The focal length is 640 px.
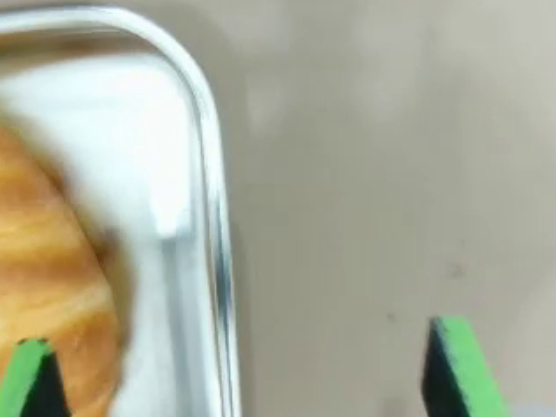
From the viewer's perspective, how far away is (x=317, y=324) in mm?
209

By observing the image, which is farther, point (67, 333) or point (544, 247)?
point (544, 247)

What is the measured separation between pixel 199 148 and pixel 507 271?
107 mm

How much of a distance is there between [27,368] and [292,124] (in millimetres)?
107

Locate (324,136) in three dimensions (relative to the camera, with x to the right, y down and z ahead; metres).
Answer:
(0.014, -0.022, 0.192)

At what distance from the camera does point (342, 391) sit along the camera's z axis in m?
0.216

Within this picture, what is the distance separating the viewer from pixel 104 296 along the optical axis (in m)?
0.186

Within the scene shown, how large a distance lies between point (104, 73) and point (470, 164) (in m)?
0.114

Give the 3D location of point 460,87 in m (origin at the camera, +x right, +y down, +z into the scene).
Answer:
(0.055, -0.036, 0.186)

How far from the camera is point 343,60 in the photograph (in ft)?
0.607

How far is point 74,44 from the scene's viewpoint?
0.600ft

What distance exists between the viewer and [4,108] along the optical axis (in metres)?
0.189

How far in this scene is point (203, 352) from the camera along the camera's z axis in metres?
0.211

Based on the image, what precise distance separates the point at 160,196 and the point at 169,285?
0.030m

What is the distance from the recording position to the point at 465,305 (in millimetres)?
206

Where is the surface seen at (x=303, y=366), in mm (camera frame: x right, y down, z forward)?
(9, 54, 214)

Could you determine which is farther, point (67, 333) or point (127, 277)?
point (127, 277)

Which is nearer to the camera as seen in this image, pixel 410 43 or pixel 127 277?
pixel 410 43

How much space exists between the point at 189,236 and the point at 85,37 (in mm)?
69

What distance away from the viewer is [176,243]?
0.656ft

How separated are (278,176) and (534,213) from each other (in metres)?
0.083
